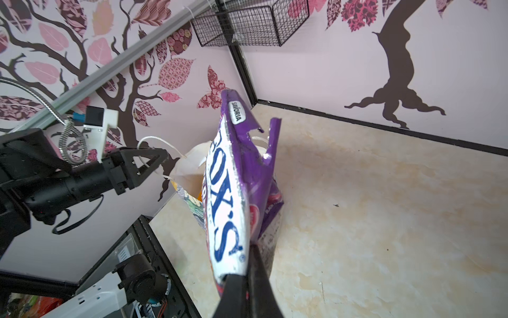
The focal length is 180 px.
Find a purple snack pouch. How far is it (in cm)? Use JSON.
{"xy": [242, 197], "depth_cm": 8.1}
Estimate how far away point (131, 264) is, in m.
0.43
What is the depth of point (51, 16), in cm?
43.2
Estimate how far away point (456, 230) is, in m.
0.37
